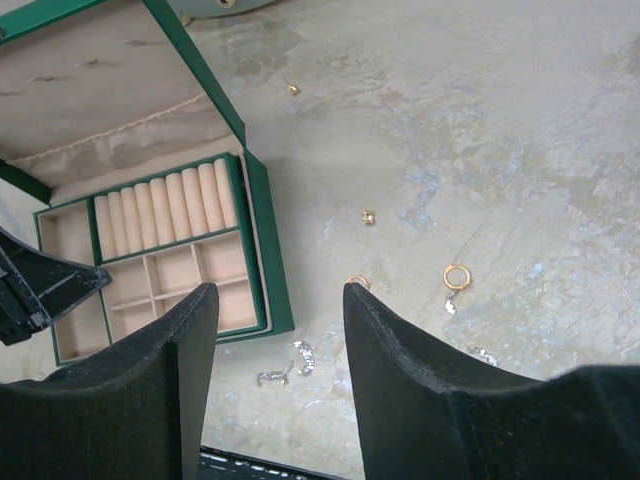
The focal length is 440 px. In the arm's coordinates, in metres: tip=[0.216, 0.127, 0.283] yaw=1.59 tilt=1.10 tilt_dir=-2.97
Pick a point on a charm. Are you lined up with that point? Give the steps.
Charm: pixel (303, 347)
Spot straight below the gripper: (367, 312)
Gap right in the picture ~ -0.063 m
Gap up in the picture ~ -0.033 m
Picture right, in the arm's axes = (cos(yaw), sin(yaw)) = (cos(1.59), sin(1.59)) = (-0.019, 1.000)
Picture up, in the arm's axes = (-sin(yaw), cos(yaw)) = (-1.000, -0.019)
Move = gap right * picture right + gap up * picture up = -0.063 * (-0.019, 1.000) + (-0.033) * (-1.000, -0.019) = (0.034, -0.062) m
New position = tip + move = (0.216, 0.127) + (0.034, -0.062) = (0.250, 0.065) m
Length of the move = sqrt(0.034**2 + (-0.062)**2) = 0.071 m
Lined up (within 0.02 m)? 0.071 >= 0.02, so no
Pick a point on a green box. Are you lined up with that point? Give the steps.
Green box: pixel (83, 100)
Spot straight below the gripper: (367, 312)
Gap right in the picture ~ -0.206 m
Gap up in the picture ~ 0.169 m
Picture right, in the arm's axes = (cos(yaw), sin(yaw)) = (cos(1.59), sin(1.59)) = (-0.019, 1.000)
Picture up, in the arm's axes = (-sin(yaw), cos(yaw)) = (-1.000, -0.019)
Move = gap right * picture right + gap up * picture up = -0.206 * (-0.019, 1.000) + 0.169 * (-1.000, -0.019) = (-0.165, -0.209) m
New position = tip + move = (0.216, 0.127) + (-0.165, -0.209) = (0.051, -0.082) m
Length of the move = sqrt((-0.165)**2 + (-0.209)**2) = 0.266 m
Lined up (within 0.02 m)? 0.266 >= 0.02, so no
